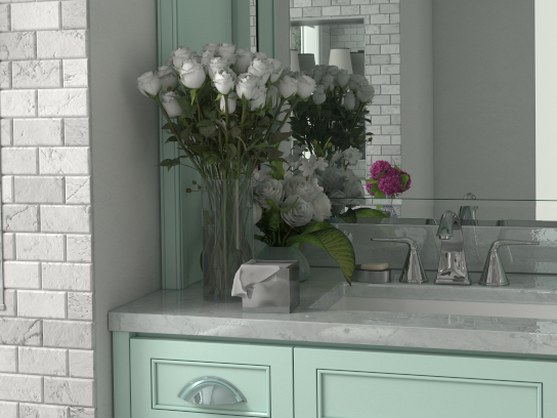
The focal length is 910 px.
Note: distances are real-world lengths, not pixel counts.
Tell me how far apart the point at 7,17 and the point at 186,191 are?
0.65 m

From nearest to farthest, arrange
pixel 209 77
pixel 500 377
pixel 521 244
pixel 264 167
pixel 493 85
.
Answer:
pixel 500 377 → pixel 209 77 → pixel 521 244 → pixel 493 85 → pixel 264 167

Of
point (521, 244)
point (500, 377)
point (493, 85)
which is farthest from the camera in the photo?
point (493, 85)

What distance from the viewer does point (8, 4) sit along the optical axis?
2.12 meters

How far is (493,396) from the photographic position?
1947 millimetres

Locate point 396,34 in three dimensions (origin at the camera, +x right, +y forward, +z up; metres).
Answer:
(0.35, 2.64, 0.51)

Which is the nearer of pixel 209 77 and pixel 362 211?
pixel 209 77

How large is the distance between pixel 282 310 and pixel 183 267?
0.43 meters

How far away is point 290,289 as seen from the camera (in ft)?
7.01

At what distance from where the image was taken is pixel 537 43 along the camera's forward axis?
2518mm

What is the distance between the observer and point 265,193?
2423 mm

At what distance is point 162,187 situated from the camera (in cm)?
243

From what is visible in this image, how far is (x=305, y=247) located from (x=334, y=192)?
19cm

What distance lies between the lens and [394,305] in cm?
248

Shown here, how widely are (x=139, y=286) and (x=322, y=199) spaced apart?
0.55 m

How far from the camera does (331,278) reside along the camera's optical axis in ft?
8.47

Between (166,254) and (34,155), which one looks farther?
(166,254)

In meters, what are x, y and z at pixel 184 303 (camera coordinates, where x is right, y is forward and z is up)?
(-0.23, 2.27, -0.23)

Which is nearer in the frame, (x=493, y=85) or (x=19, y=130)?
(x=19, y=130)

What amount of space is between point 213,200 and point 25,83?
0.52 m

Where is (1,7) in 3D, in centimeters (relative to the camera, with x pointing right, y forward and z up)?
(-65, 212, 47)

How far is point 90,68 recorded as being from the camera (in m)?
2.08

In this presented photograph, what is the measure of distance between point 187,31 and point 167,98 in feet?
1.10
